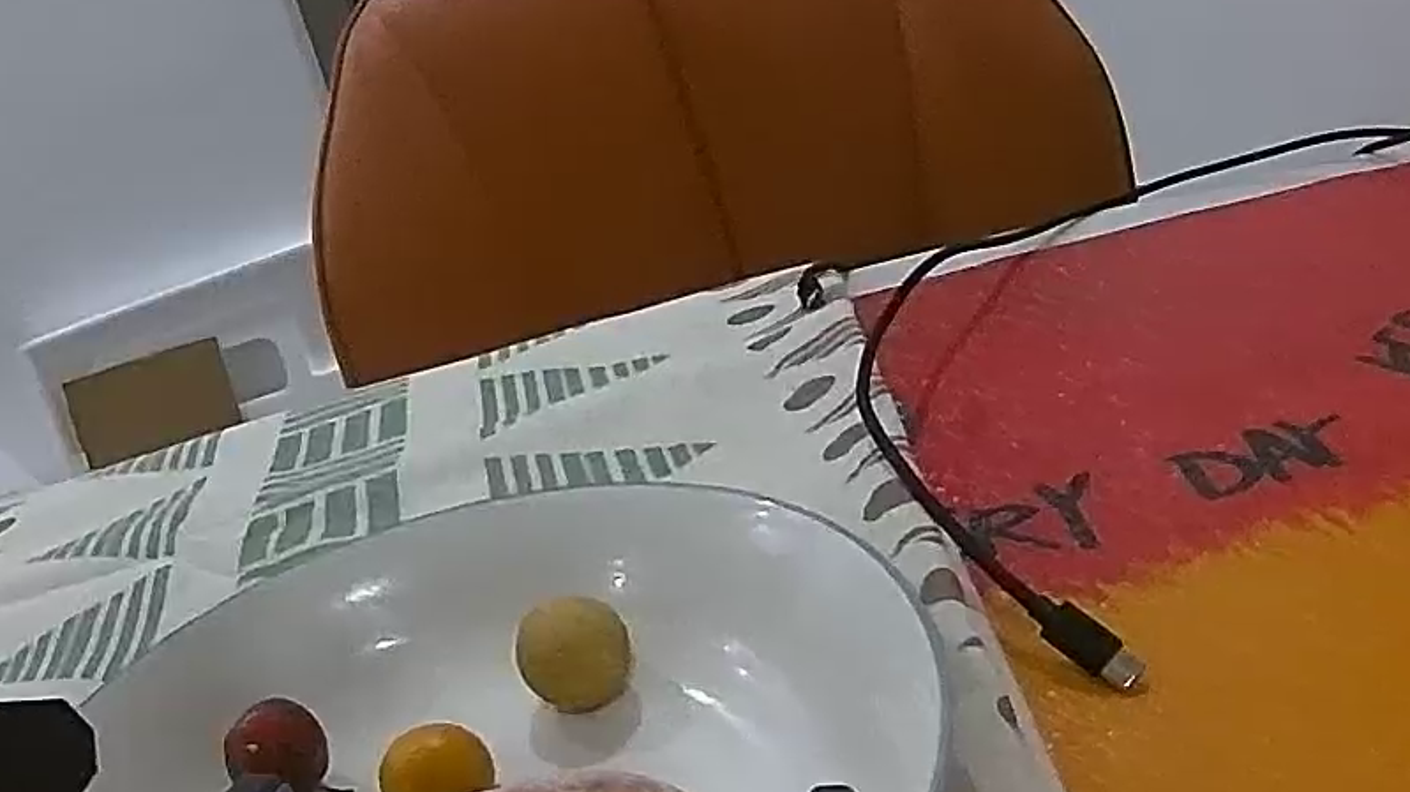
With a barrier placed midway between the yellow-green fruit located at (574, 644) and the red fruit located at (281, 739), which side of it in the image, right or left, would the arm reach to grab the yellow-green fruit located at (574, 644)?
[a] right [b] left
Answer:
[a]
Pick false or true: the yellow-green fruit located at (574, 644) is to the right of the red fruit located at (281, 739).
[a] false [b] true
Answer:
[b]
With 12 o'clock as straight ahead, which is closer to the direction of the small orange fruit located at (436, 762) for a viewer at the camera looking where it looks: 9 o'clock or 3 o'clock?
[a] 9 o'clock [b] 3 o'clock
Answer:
[a]
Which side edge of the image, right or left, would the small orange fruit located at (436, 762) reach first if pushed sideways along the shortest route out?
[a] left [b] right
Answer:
[a]
